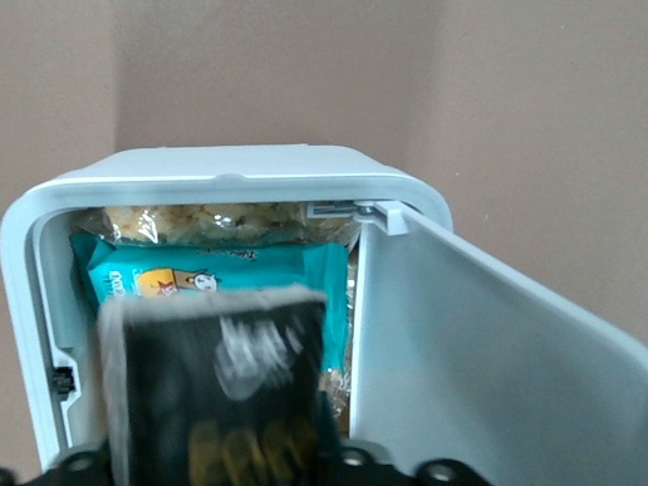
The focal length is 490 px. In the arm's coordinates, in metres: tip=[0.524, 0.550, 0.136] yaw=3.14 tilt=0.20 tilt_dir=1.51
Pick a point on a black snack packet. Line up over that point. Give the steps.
Black snack packet: pixel (215, 412)
Where the gripper would land: (243, 269)
Gap right in the image ≈ 0.001 m
Gap up in the image ≈ 0.040 m (measured in the arm's xy plane; from this camera angle, the point appears below the landing spot)
Image right, in the arm's axes = (cos(yaw), sin(yaw)) = (cos(3.14), sin(3.14)) = (-1.000, 0.002)
Image up, in the arm's axes = (-sin(yaw), cos(yaw)) = (-0.002, -1.000)
Move = gap right × image right + gap up × image up = 0.001 × (-1.000, 0.002) + 0.040 × (-0.002, -1.000) = (-0.001, -0.040) m
Goal = tip + move = (0.524, 0.550) + (-0.001, -0.040) = (0.523, 0.510) m
Length of the move = √((-0.001)² + (-0.040)²) = 0.040 m
Lined up before moving (within 0.02 m)? 0.040 ≥ 0.02, so no
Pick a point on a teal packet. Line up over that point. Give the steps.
Teal packet: pixel (210, 273)
Where the gripper would land: (243, 269)
Gap right in the image ≈ -0.009 m
Gap up in the image ≈ 0.036 m
Image right, in the arm's axes = (cos(yaw), sin(yaw)) = (cos(3.14), sin(3.14)) = (-1.000, 0.002)
Image up, in the arm's axes = (-sin(yaw), cos(yaw)) = (-0.002, -1.000)
Move = gap right × image right + gap up × image up = -0.009 × (-1.000, 0.002) + 0.036 × (-0.002, -1.000) = (0.009, -0.036) m
Goal = tip + move = (0.524, 0.550) + (0.009, -0.036) = (0.533, 0.514) m
Length of the move = √(0.009² + (-0.036)²) = 0.037 m
Lined up before moving (within 0.02 m)? 0.037 ≥ 0.02, so no
